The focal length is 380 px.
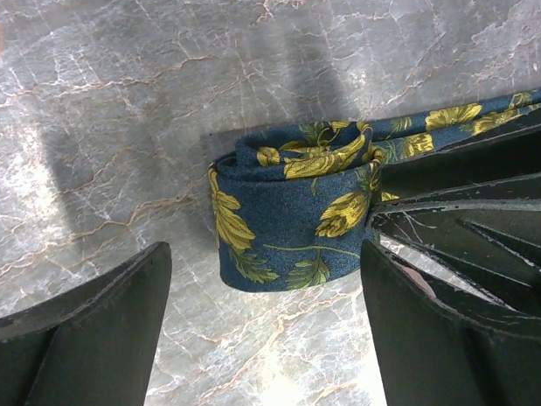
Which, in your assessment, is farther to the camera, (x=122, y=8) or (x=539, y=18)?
(x=539, y=18)

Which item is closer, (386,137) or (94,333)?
(94,333)

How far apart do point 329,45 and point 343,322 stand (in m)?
0.157

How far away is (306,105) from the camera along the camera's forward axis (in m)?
0.189

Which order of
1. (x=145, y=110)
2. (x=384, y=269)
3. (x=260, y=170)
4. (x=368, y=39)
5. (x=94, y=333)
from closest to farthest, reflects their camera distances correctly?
1. (x=94, y=333)
2. (x=384, y=269)
3. (x=260, y=170)
4. (x=145, y=110)
5. (x=368, y=39)

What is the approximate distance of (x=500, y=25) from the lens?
224 mm

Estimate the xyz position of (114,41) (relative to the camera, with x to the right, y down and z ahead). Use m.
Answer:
(-0.063, -0.065, 0.151)

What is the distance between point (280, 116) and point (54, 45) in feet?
0.323

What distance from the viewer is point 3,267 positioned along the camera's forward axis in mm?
154

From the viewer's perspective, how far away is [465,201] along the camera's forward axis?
12.8 centimetres

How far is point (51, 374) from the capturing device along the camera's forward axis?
6.6cm

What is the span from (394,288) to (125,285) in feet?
0.242

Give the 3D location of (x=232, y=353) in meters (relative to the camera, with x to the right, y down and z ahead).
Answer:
(-0.020, 0.081, 0.205)

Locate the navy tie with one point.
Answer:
(286, 222)

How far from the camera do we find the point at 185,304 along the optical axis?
188 mm

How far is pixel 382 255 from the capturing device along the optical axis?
0.122 m

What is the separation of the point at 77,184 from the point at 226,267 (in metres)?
0.072

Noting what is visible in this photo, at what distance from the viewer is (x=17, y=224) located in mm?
152
